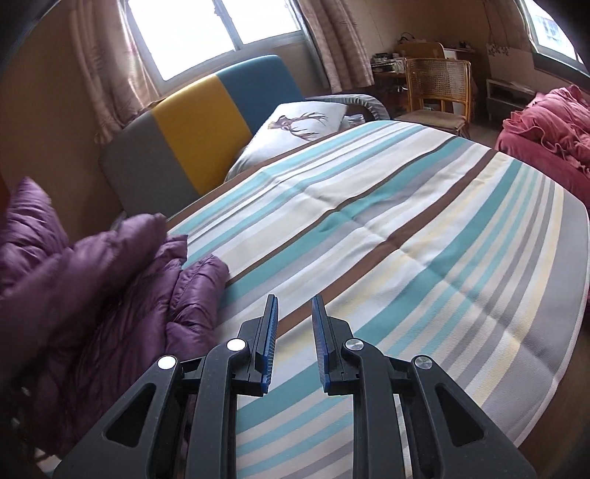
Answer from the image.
estimated 3D distance, the surface at column 330, row 152 to the surface at column 339, row 269 (mm): 273
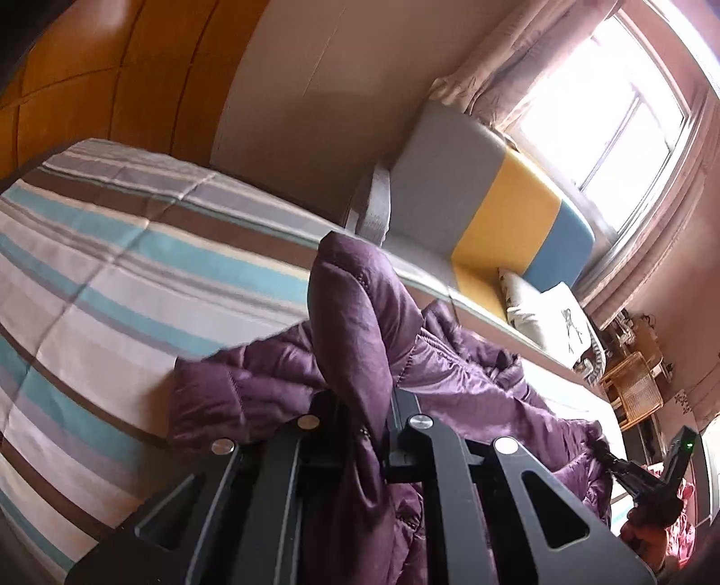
estimated 3D distance, the surface at column 190, row 297 to the surface at column 263, row 224 (mm): 157
